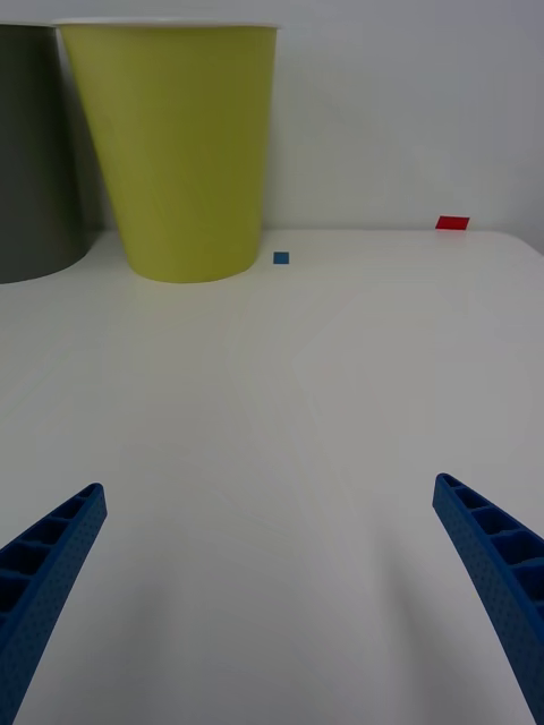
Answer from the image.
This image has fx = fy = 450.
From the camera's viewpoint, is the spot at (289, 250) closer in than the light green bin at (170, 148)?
no
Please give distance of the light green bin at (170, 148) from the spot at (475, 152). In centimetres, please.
41.0
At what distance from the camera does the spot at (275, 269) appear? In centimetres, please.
51.6
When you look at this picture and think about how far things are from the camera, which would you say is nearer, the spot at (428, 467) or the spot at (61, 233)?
spot at (428, 467)
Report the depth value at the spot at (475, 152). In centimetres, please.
57.5
